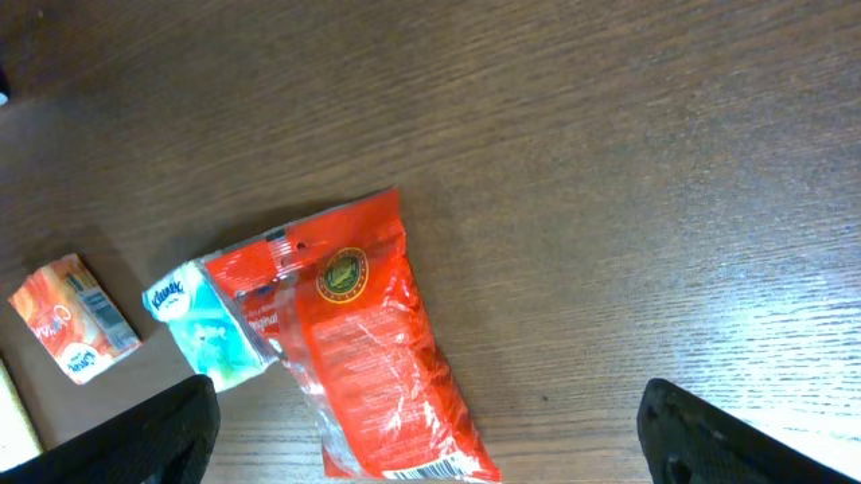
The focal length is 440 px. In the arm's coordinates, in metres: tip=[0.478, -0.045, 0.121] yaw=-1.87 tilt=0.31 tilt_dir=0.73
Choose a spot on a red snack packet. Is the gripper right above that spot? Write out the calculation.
Red snack packet: at (366, 362)
Going straight down, the gripper lands at: (498, 244)
Error right in the image ≈ -0.057 m
Error up in the image ≈ -0.053 m
Image right, in the arm's axes = (cos(yaw), sin(yaw)) = (cos(-1.87), sin(-1.87)) = (-0.295, -0.956)
Image up, in the arm's axes = (-sin(yaw), cos(yaw)) = (0.956, -0.295)
Move = error right × image right + error up × image up = -0.057 × (-0.295, -0.956) + (-0.053) × (0.956, -0.295) = (-0.034, 0.070) m
New position = tip + move = (0.478, -0.045) + (-0.034, 0.070) = (0.444, 0.025) m
Distance to move = √((-0.034)² + 0.070²) = 0.078 m
Lined up (within 0.02 m)? 0.078 ≥ 0.02, so no
